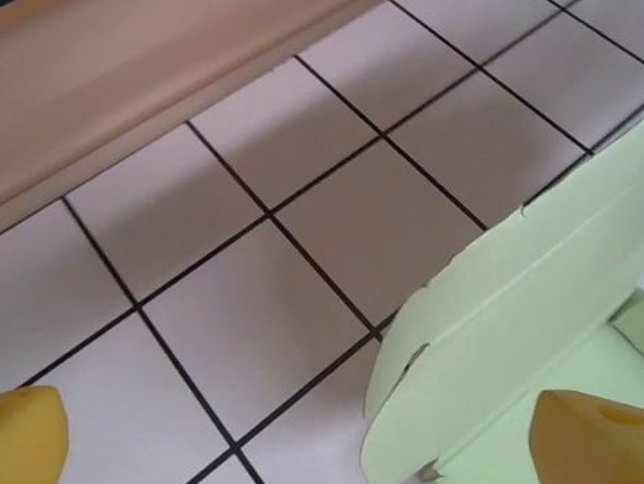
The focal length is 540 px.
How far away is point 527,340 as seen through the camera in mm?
238

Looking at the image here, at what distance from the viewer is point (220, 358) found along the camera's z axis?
0.304 m

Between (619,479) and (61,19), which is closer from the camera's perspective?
(619,479)

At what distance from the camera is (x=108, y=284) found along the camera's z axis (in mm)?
321

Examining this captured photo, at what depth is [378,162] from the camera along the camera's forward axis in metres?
0.365

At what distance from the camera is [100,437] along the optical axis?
28.4 cm

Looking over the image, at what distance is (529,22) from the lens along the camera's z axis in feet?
1.404

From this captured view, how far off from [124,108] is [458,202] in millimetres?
240

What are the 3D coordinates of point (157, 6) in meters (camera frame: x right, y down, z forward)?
(-0.106, -0.151, 0.330)

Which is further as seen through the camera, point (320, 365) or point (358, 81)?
point (358, 81)

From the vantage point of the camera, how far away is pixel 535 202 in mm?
153

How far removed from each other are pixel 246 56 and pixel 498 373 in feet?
0.955

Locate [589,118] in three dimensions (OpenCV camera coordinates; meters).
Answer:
(0.190, -0.088, 0.387)

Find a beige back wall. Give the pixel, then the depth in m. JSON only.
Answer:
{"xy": [132, 70], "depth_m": 0.354}

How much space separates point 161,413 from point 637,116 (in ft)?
1.232

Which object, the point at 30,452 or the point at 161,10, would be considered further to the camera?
the point at 161,10

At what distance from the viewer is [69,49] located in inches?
12.26

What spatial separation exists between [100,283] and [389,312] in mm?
176
